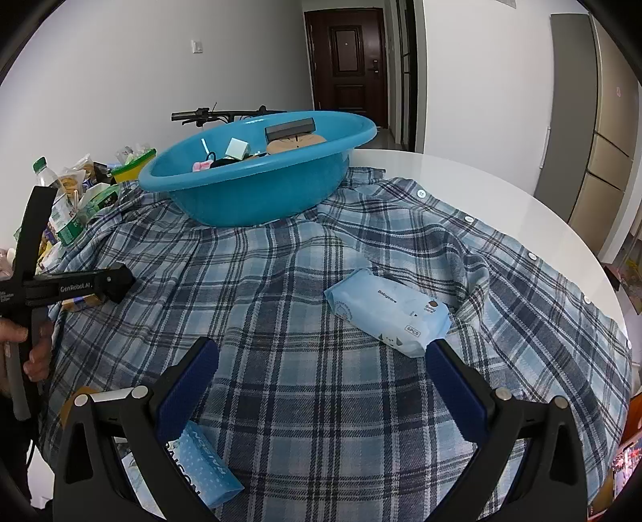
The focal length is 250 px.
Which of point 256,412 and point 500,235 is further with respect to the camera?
point 500,235

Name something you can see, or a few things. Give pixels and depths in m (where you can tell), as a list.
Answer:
- white table (481, 188): 0.347 m
- light blue wipes pack (387, 311): 0.154 m
- shirt (304, 289): 0.205 m
- blue tissue packet (204, 470)

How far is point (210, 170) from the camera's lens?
0.189 meters

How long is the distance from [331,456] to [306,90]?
3.998 meters

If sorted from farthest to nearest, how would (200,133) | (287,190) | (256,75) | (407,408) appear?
(256,75) → (200,133) → (287,190) → (407,408)

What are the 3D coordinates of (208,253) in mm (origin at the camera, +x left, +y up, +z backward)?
(129, 17, -267)

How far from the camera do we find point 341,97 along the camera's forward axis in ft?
10.817

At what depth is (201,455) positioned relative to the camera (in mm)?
93

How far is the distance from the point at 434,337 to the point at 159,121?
1265 mm

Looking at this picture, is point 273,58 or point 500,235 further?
point 273,58

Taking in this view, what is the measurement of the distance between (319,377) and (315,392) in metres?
0.011

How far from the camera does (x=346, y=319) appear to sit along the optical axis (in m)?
0.172

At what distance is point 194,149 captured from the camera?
0.374m

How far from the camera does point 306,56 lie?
279.2 centimetres

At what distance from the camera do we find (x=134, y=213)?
13.09 inches

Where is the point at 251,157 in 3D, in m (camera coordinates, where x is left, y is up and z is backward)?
(0.098, 0.161, -0.324)

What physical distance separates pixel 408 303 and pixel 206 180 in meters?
0.188
